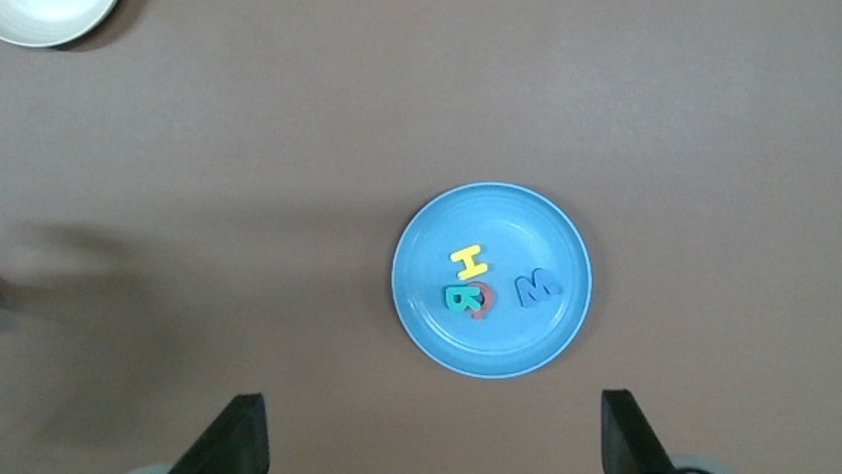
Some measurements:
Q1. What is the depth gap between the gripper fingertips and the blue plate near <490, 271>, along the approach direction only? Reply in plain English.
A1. The approach depth from the fingertips to the blue plate near <490, 271> is about 41.1 cm.

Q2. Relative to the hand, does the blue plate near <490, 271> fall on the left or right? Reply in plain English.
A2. The lateral correction needed for the blue plate near <490, 271> is to the right.

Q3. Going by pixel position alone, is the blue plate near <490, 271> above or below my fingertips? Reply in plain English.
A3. In the shot, the blue plate near <490, 271> is above the fingertips.

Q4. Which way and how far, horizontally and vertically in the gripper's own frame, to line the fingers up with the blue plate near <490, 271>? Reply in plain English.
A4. Aligning the claw with the blue plate near <490, 271> in the end effector's frame takes 3.3 cm to the right and 6.9 cm down.

